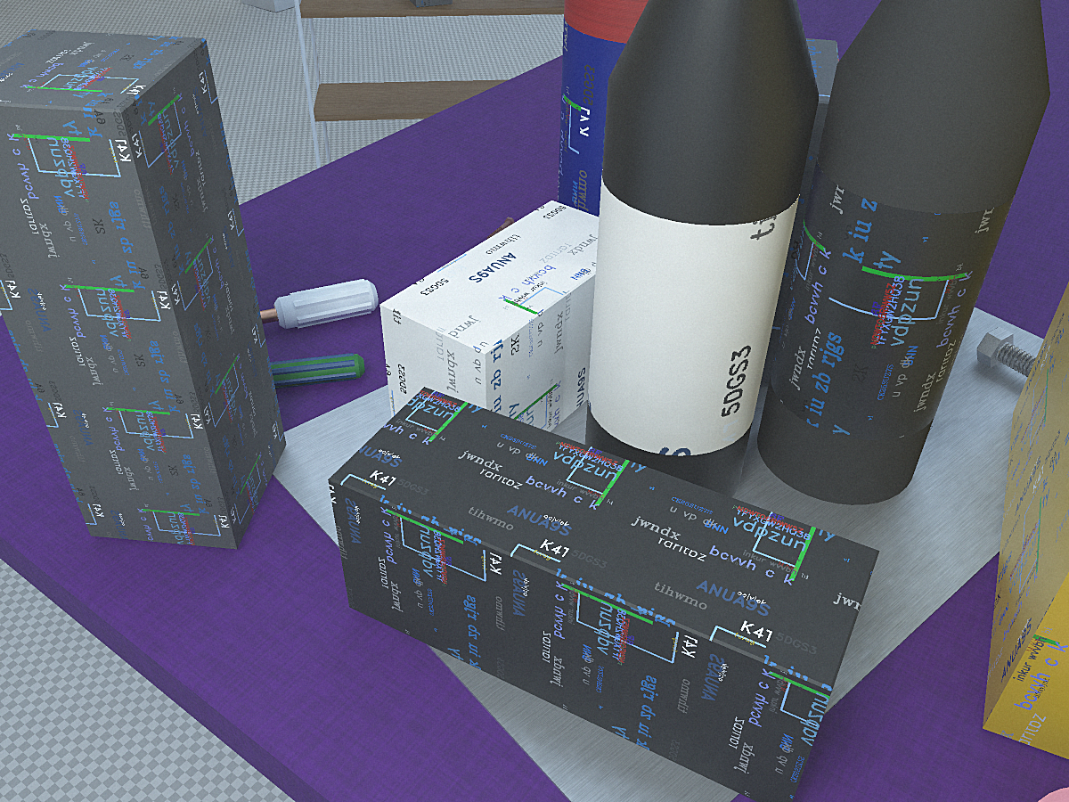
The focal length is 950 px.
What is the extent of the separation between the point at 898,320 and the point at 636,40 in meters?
0.152

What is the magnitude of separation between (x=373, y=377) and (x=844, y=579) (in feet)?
0.942

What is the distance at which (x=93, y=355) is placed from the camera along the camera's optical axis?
35.2 centimetres

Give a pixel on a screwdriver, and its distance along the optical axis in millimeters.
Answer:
[322,305], 542 millimeters

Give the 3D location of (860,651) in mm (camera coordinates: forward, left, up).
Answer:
(376, -129, -100)

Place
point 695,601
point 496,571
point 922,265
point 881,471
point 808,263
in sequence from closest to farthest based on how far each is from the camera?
point 695,601 < point 496,571 < point 922,265 < point 808,263 < point 881,471

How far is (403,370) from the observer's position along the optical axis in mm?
441

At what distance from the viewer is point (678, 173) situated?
32.8 cm

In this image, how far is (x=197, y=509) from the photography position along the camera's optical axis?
0.399 m

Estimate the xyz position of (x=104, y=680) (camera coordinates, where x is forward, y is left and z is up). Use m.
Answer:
(1.165, 0.529, -0.344)

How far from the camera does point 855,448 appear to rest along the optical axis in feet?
1.377

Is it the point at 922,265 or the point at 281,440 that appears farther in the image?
the point at 281,440

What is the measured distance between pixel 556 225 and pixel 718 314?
15.0 cm

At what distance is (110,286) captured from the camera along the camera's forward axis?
13.05 inches

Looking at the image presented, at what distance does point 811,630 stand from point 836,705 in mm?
84

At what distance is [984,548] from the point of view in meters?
0.421

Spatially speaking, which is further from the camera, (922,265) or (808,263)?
(808,263)

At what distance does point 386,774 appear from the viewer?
0.334 meters
